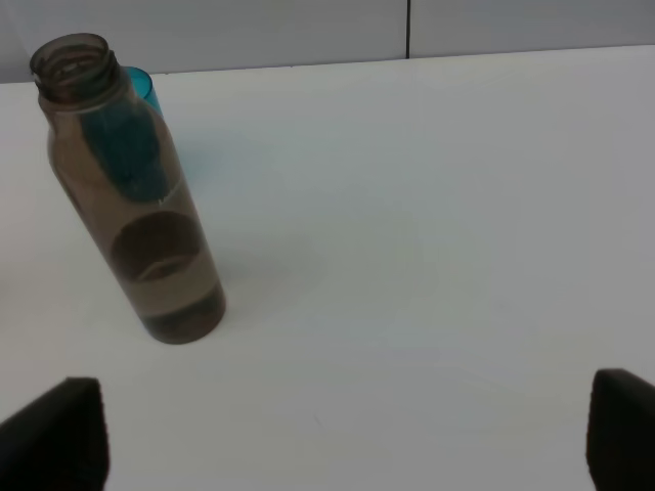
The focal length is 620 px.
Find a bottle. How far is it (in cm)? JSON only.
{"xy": [134, 205], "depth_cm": 32.7}
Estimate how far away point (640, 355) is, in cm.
41.7
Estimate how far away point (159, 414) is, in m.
0.401
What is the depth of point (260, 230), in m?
0.498
